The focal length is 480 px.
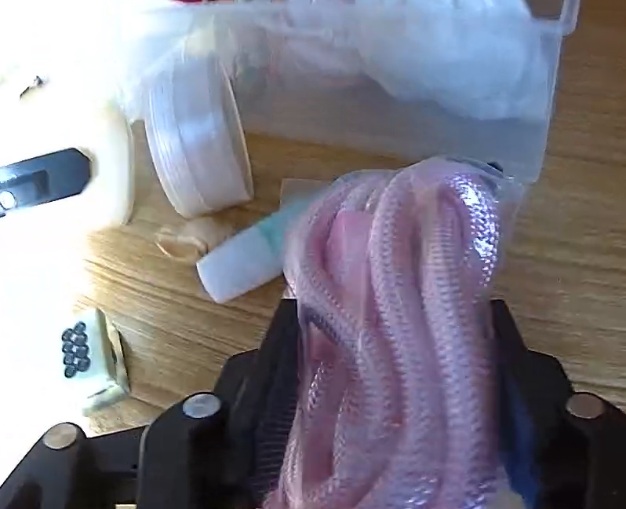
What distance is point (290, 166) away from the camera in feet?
0.735

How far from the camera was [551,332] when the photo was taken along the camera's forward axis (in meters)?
0.139

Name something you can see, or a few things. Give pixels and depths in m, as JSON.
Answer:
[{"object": "mint-green tube", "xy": [252, 258], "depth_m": 0.175}]

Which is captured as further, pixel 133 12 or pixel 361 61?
pixel 133 12

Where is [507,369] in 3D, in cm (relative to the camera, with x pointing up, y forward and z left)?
(-2.3, 8.7, -3.7)

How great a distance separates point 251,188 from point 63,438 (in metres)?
0.146

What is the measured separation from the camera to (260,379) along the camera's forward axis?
90 millimetres

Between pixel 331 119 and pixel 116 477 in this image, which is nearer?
pixel 116 477

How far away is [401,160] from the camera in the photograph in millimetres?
208

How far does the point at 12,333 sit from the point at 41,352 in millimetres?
26

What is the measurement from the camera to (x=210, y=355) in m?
0.166

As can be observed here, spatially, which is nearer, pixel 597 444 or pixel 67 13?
pixel 597 444

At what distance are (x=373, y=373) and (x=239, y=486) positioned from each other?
40 millimetres

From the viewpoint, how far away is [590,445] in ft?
0.209

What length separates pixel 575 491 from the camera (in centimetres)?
6.3

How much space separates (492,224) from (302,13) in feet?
0.365

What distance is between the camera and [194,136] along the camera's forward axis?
17.1 cm

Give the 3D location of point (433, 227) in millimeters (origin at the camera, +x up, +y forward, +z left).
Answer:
(6, 116, -29)
